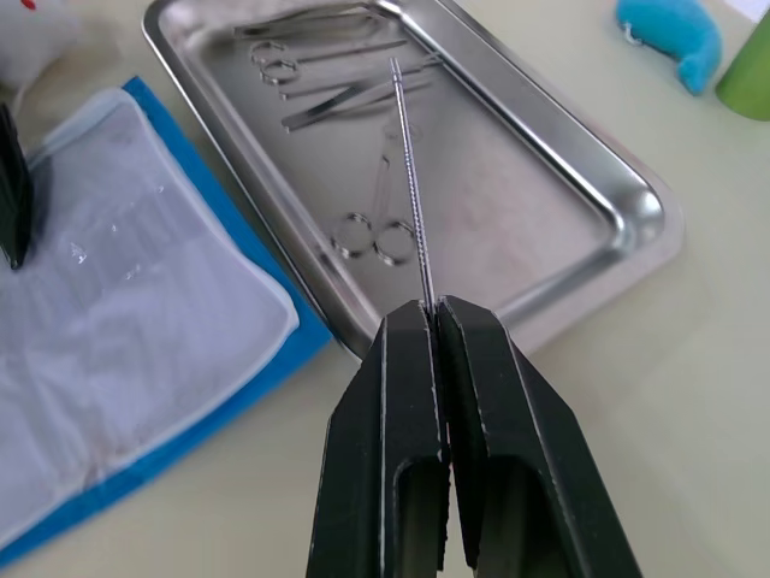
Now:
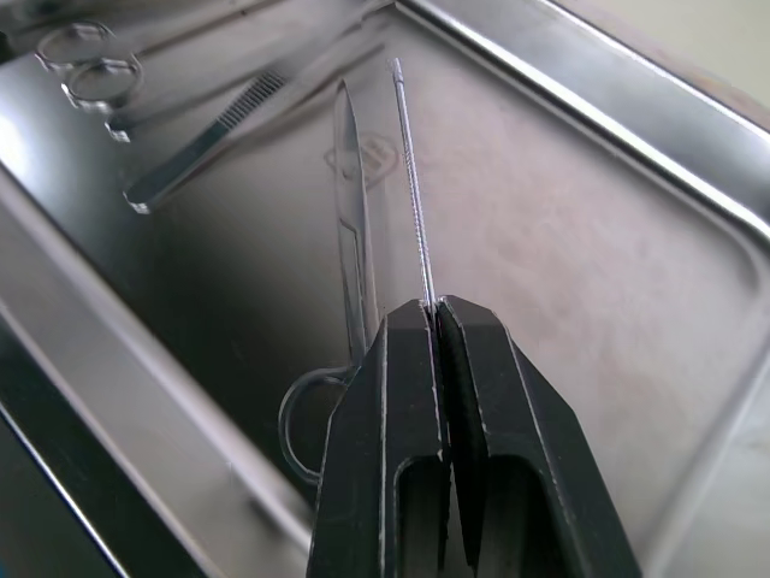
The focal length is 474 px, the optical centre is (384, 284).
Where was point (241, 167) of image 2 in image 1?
[338, 124]
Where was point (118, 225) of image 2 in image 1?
[275, 134]
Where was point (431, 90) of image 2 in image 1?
[449, 111]
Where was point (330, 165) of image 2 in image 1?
[383, 133]
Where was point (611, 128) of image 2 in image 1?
[544, 149]
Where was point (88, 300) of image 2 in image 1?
[258, 159]
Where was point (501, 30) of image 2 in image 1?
[497, 87]
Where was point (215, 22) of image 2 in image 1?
[341, 53]
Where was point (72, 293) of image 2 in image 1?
[252, 154]
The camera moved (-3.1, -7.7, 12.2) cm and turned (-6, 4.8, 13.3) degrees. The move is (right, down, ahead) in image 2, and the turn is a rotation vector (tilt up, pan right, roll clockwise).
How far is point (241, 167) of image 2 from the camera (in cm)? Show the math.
Match in image 1: (338, 124)
Lens distortion: small
With the camera's turn undone = (338, 124) rotated by (6, -4.8, -13.3) degrees = (251, 85)
Parallax in y = 85 - 167 = -82 px
Pixels from centre = 85 - 284 = -199 px
Depth = (focal length * move down - pixels from centre * move ahead) / parallax = (474 * (-7.7) - (-199) * 12.2) / (-82) = (-3649.8 - (-2427.8)) / (-82) = -1222 / (-82) = 14.9 cm
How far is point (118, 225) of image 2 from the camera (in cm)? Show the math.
Match in image 1: (275, 134)
Lens distortion: small
With the camera's turn undone = (275, 134) rotated by (6, -4.8, -13.3) degrees = (188, 109)
Parallax in y = 109 - 225 = -116 px
Pixels from centre = 109 - 284 = -175 px
Depth = (focal length * move down - pixels from centre * move ahead) / parallax = (474 * (-7.7) - (-175) * 12.2) / (-116) = (-3649.8 - (-2135)) / (-116) = -1514.8 / (-116) = 13.1 cm
